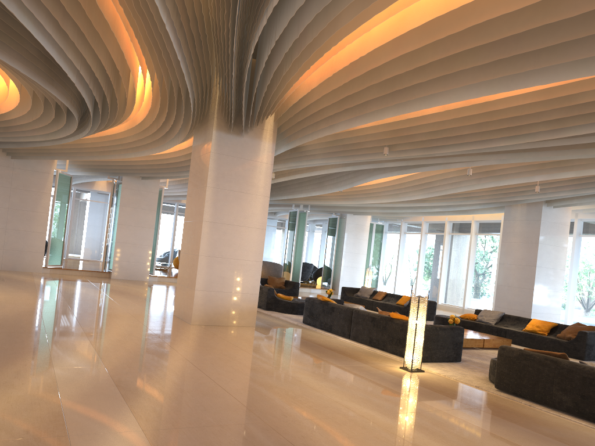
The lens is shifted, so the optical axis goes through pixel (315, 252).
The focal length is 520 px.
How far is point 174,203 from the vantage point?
26.1 metres

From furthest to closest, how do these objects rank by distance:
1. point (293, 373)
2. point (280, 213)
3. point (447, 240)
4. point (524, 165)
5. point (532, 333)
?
point (280, 213) → point (447, 240) → point (532, 333) → point (524, 165) → point (293, 373)

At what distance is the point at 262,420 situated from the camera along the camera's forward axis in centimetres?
436

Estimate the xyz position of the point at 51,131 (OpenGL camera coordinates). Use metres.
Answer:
(-5.87, 2.70, -11.47)

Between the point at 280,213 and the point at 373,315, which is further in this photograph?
the point at 280,213

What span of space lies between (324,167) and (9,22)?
7.36m

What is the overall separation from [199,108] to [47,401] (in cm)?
617

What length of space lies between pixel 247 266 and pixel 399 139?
12.0 feet

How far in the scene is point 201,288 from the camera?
9.29 metres

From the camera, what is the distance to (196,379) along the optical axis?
5473 mm

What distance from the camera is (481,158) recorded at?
923 cm

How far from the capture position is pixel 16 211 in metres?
16.3

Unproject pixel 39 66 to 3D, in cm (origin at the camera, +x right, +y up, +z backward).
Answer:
(-388, 262, -725)

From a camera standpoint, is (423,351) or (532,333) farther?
(532,333)

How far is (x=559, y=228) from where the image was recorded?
46.6 ft

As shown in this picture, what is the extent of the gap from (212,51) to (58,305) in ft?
19.2

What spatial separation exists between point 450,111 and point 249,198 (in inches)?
154

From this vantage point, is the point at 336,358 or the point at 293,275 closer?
the point at 336,358

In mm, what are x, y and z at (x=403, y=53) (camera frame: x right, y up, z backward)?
(1000, 2264, -5841)

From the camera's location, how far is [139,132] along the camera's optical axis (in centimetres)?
1208

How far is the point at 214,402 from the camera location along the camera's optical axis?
4.72 metres

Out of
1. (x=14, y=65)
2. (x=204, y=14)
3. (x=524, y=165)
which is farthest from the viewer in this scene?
(x=524, y=165)

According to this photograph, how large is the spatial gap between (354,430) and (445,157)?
6629mm
